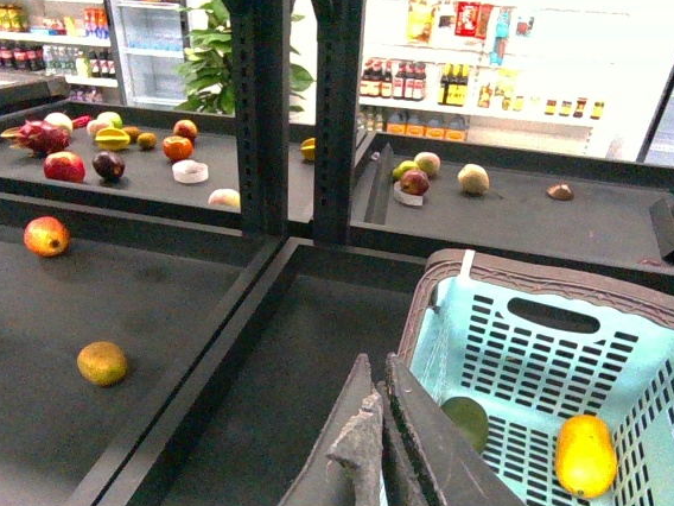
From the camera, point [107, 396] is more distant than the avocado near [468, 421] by 8.9 cm.
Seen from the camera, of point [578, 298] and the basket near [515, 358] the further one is the basket near [515, 358].
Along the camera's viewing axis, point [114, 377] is 65.4 cm out.
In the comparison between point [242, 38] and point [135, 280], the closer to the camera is point [242, 38].
